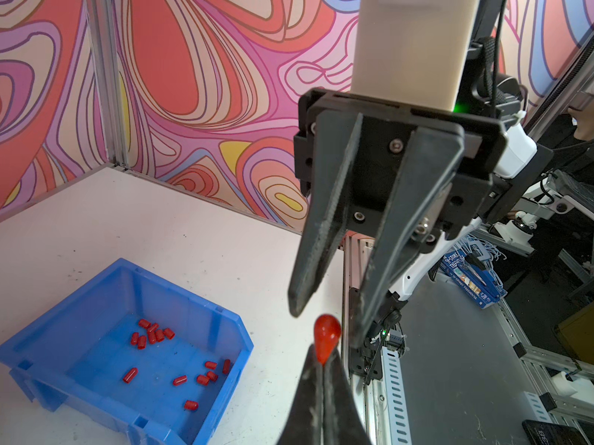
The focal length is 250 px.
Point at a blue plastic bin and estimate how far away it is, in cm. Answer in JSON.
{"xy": [69, 357], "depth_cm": 34.6}
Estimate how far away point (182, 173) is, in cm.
77.7
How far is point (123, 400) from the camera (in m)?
0.350
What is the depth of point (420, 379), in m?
0.531
